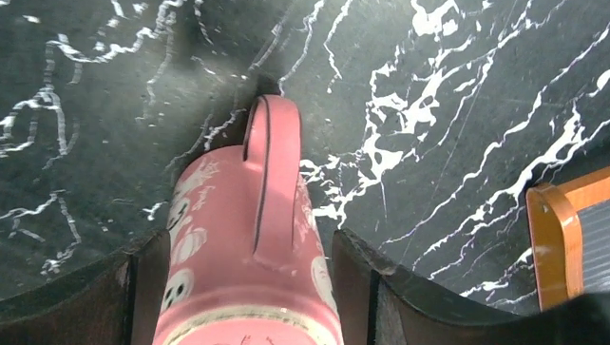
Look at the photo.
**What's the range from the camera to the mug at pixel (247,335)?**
6.2 inches

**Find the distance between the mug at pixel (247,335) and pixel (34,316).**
4.1 inches

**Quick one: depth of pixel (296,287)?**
6.3 inches

